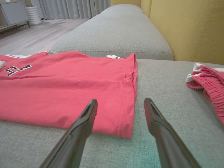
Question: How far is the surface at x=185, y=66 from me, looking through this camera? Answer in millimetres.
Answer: 275 mm.

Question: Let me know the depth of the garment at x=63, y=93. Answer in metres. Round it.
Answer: 0.18 m from the camera.

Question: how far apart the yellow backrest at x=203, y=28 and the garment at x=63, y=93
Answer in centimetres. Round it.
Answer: The distance is about 45 cm.

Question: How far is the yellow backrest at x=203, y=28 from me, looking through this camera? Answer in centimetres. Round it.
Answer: 35 cm from the camera.

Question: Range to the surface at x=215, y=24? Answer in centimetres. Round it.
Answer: That's 33 cm.

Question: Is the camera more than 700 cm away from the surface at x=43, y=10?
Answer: No

